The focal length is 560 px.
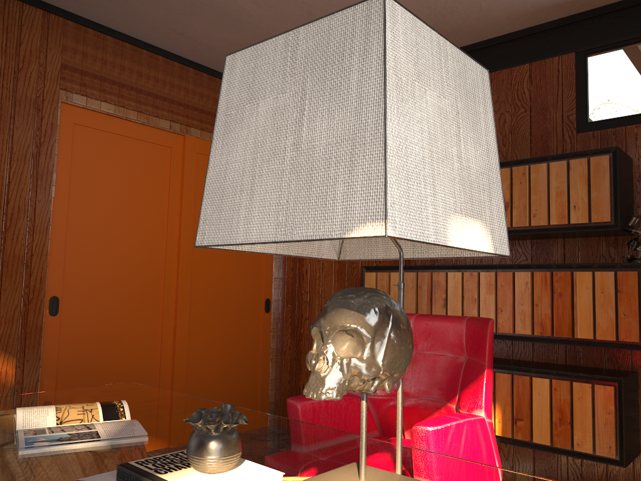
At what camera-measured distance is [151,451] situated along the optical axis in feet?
4.49

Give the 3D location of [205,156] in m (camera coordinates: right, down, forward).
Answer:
(-0.81, -0.59, 3.89)

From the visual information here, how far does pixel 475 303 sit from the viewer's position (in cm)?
294

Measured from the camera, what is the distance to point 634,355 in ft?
8.93

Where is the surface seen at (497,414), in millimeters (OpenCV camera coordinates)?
(898, 883, 2815)

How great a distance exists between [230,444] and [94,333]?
2.54 metres

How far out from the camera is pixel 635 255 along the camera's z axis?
9.05ft

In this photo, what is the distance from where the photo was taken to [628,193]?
8.85 ft

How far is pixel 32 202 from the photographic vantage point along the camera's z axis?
9.74 feet

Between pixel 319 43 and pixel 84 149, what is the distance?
2950mm

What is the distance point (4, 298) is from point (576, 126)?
3.14m

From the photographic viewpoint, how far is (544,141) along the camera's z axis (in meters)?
3.10

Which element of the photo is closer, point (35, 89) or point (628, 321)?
point (628, 321)

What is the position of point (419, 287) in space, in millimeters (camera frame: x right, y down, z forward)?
(565, 268, 3173)

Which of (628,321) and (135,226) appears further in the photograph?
(135,226)

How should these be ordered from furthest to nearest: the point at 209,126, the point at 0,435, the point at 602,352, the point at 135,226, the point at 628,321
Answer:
the point at 209,126
the point at 135,226
the point at 602,352
the point at 628,321
the point at 0,435

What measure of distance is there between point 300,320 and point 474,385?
232cm

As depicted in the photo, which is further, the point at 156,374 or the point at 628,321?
the point at 156,374

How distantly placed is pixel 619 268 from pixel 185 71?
288 centimetres

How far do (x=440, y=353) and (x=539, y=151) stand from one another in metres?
1.49

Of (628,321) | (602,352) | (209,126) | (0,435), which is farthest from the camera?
(209,126)

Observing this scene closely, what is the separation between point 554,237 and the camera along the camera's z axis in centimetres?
297

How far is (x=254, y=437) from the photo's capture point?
4.99 feet
